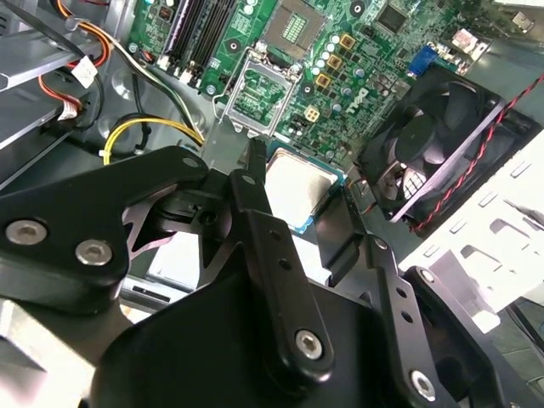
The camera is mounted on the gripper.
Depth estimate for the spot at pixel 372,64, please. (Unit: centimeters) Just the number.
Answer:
29.4
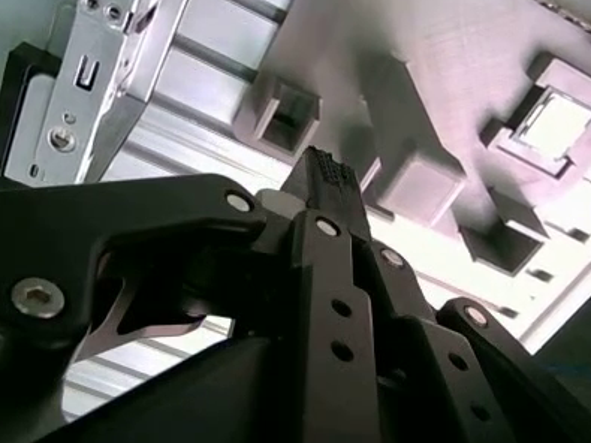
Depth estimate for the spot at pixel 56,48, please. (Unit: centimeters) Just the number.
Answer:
19.7
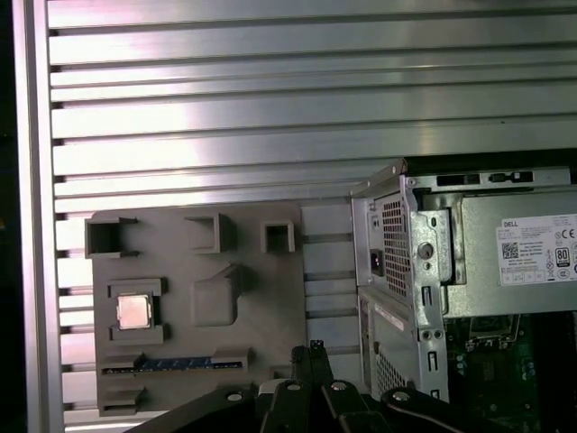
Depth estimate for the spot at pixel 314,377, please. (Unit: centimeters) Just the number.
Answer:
13.0
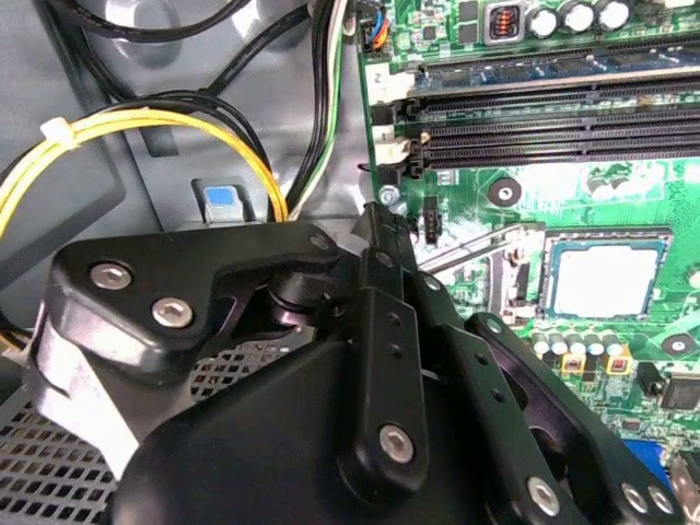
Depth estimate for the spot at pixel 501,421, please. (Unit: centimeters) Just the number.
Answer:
7.7
